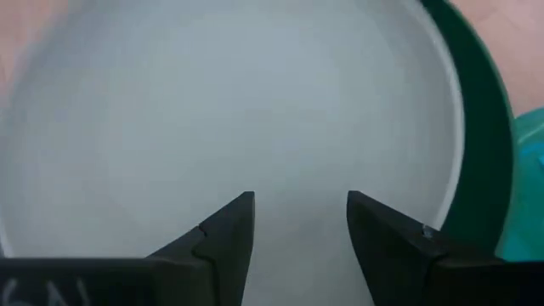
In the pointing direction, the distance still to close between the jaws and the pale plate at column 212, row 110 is 8.4 centimeters.
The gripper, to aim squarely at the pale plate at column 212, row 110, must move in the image up.
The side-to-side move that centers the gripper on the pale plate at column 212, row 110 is 5.1 centimeters to the left.
